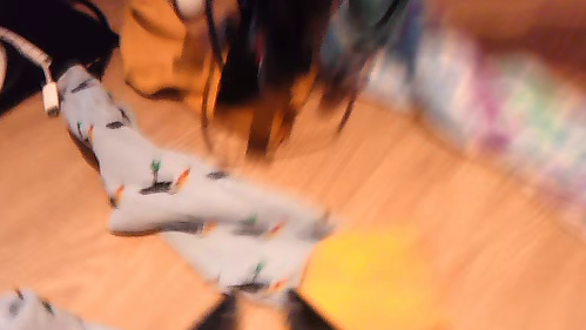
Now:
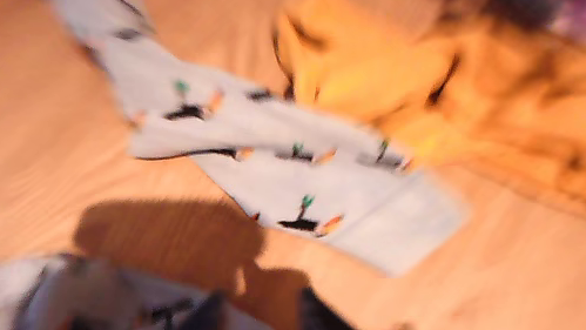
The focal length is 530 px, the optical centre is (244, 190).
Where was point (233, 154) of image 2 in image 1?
[196, 232]
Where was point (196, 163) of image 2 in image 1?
[165, 241]
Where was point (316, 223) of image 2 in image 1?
[266, 285]
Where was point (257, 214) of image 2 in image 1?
[217, 277]
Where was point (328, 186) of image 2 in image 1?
[277, 254]
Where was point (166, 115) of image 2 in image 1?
[140, 190]
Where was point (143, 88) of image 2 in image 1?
[123, 168]
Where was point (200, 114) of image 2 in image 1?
[168, 189]
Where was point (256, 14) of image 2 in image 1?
[226, 131]
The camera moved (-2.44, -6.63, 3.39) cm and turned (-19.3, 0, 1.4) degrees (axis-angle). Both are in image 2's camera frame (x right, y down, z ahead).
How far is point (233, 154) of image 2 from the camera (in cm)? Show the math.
In image 1: (196, 232)
Lens distortion: small
With the camera's turn undone = (196, 232) rotated by (19.3, 0, -1.4) degrees = (193, 52)
Shift in y = 52 − 154 = -102 px
Pixels from centre = 52 − 190 = -138 px
Depth = (focal length × move down − pixels from centre × move ahead) ÷ shift = (530 × (-6.63) − (-138) × 3.39) ÷ (-102) = (-3513.9 − (-467.82)) ÷ (-102) = -3046.08 ÷ (-102) = 29.9 cm
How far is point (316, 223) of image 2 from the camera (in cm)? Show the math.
In image 1: (266, 285)
Lens distortion: small
With the camera's turn undone = (266, 285) rotated by (19.3, 0, -1.4) degrees = (266, 104)
Shift in y = 104 − 223 = -119 px
Pixels from centre = 104 − 190 = -86 px
Depth = (focal length × move down − pixels from centre × move ahead) ÷ shift = (530 × (-6.63) − (-86) × 3.39) ÷ (-119) = (-3513.9 − (-291.54)) ÷ (-119) = -3222.36 ÷ (-119) = 27.1 cm
